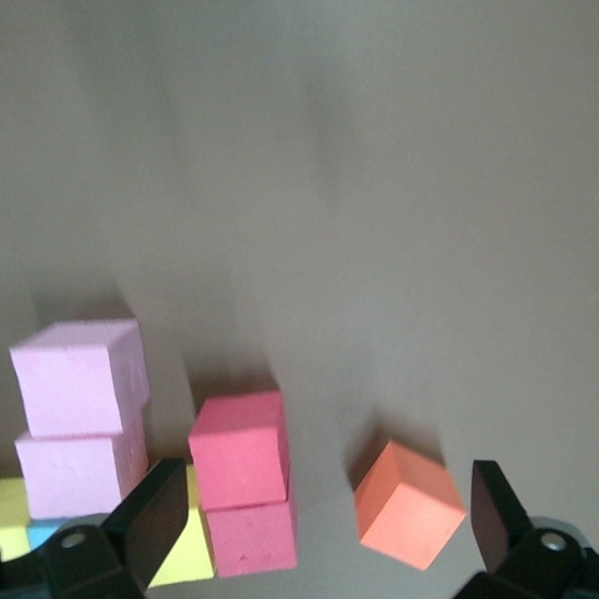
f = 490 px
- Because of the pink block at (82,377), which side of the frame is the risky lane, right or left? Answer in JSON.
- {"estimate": "left"}
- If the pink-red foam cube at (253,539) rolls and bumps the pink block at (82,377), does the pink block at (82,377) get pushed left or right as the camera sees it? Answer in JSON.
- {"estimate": "left"}
